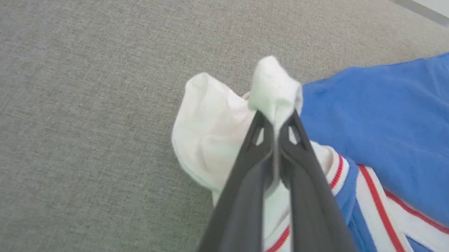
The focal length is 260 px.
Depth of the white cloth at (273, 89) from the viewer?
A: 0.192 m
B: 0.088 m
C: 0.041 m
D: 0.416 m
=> B
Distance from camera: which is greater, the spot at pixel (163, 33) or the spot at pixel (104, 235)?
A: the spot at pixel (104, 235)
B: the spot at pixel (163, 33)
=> B
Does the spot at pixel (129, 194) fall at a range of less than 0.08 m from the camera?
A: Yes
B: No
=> B
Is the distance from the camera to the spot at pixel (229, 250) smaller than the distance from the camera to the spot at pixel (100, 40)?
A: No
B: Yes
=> B
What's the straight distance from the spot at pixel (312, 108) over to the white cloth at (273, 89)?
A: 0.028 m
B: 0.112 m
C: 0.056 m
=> B
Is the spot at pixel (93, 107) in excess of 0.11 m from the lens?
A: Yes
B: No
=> A
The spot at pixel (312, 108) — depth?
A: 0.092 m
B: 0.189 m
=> B
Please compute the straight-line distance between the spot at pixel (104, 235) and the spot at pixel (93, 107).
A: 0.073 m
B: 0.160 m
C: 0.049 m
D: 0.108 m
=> A
